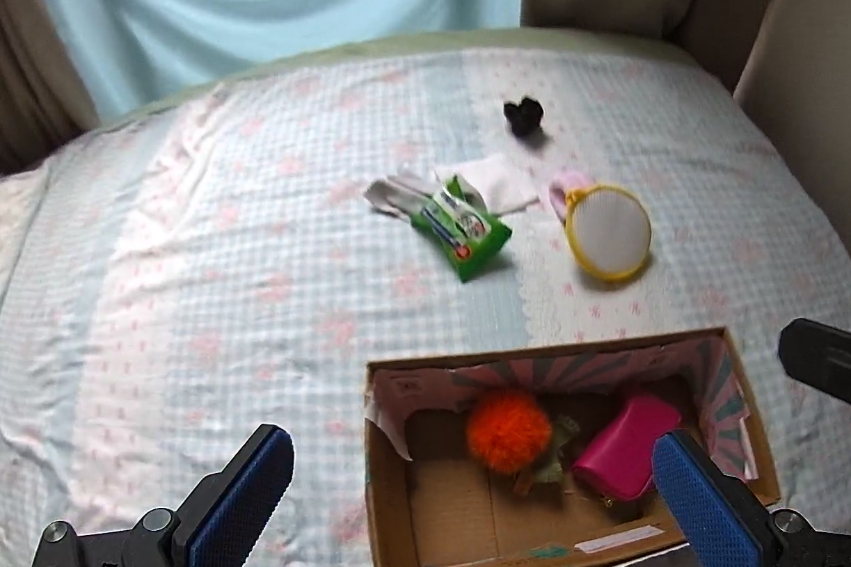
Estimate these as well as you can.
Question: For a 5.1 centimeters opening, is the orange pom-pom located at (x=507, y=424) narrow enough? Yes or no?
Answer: no

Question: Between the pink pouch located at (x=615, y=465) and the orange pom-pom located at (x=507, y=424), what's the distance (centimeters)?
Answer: 10.2 centimeters

